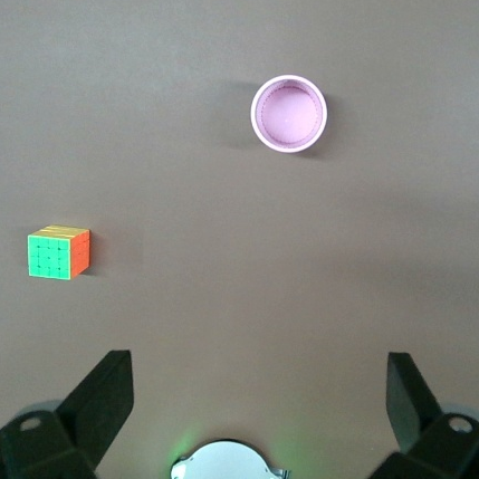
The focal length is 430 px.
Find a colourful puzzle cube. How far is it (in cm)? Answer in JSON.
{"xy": [58, 249], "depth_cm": 59.0}
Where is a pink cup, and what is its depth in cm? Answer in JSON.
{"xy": [289, 113], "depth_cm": 59.9}
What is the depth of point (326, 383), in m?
0.69
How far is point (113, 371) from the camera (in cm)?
13.5
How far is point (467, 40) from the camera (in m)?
0.58
